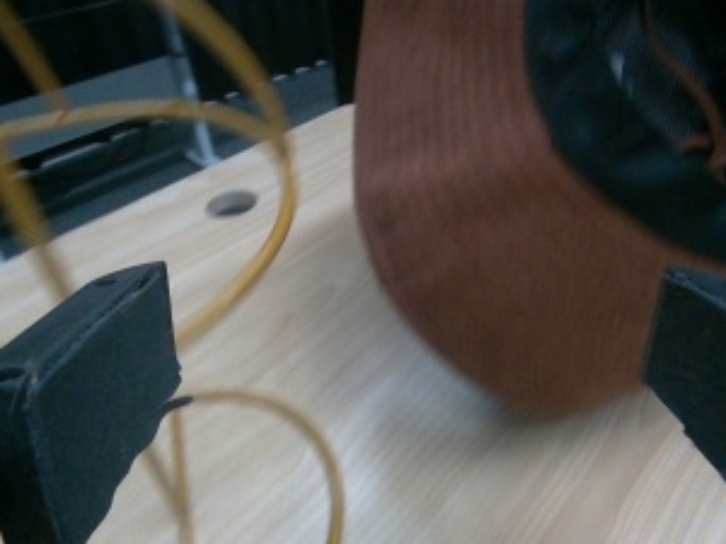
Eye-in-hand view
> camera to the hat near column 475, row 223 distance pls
22.2 cm
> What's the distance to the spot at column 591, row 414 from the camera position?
29.7 cm
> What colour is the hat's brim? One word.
Brown
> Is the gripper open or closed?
It is open
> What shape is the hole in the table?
Round
